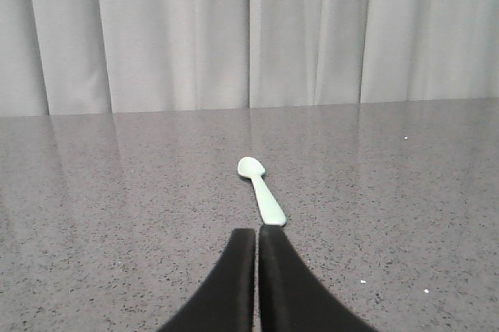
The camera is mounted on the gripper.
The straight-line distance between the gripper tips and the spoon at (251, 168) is 15 inches.
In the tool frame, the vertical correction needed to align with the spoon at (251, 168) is 5 inches down.
